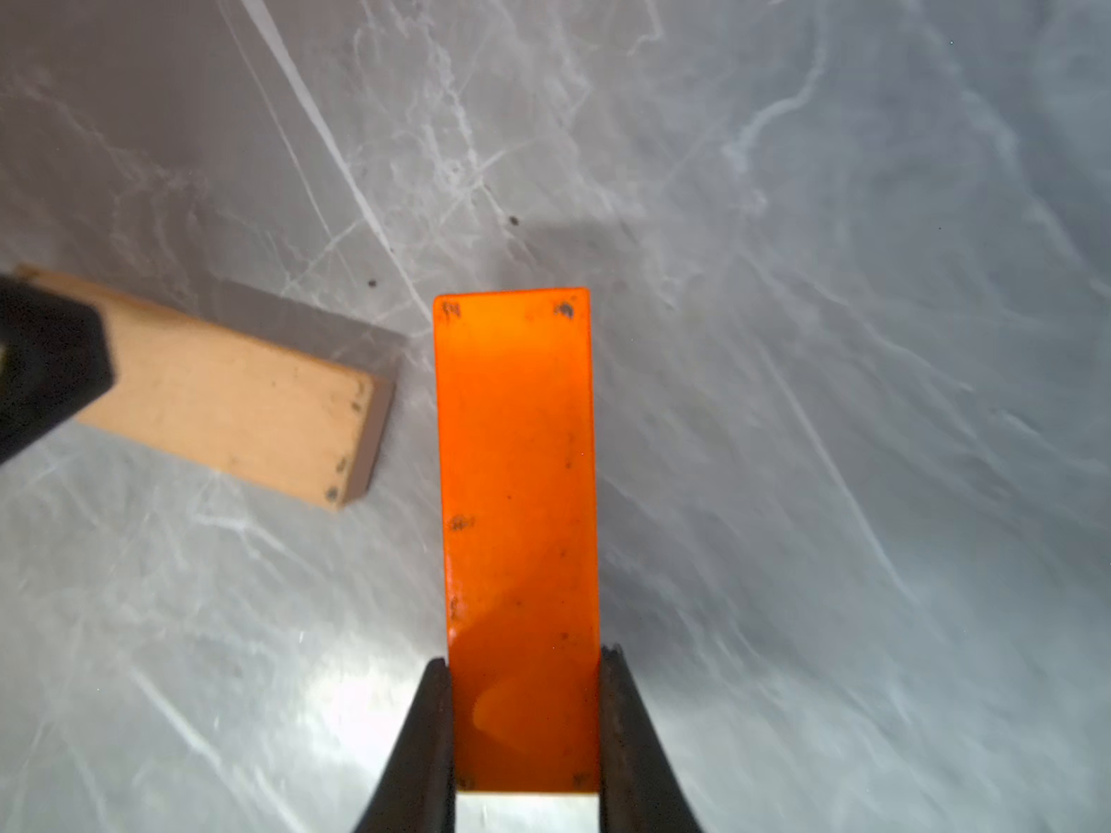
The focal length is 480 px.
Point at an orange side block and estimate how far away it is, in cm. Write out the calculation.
Pixel: (512, 342)
Edges: (510, 292), (527, 790)
Size in pixels = √((527 − 510)² + (790 − 292)²) = 498 px
Physical size ≈ 8.4 cm
Depth = focal length × physical size ÷ size in pixels = 480 × 8.4 ÷ 498 = 8.1 cm
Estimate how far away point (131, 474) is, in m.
0.122
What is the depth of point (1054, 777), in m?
0.111
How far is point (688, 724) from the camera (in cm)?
11.5
